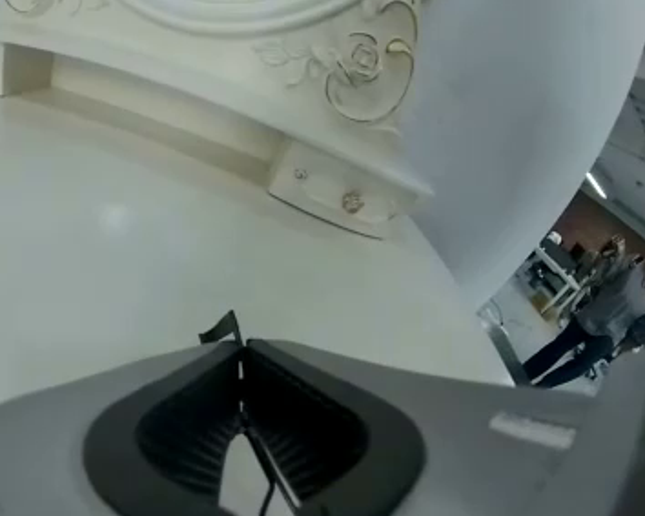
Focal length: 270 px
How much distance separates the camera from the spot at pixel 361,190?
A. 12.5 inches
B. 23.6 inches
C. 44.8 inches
A.
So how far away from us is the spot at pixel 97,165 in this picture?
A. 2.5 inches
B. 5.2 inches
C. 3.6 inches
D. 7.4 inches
D.
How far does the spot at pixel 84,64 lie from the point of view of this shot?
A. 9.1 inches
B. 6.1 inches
A.
